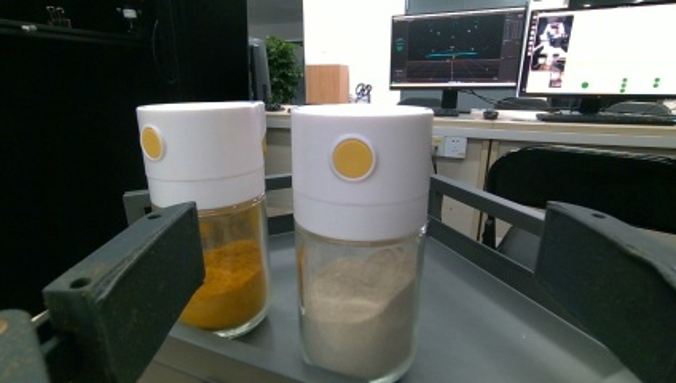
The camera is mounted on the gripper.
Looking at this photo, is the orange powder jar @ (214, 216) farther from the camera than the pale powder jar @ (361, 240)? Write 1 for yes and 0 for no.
1

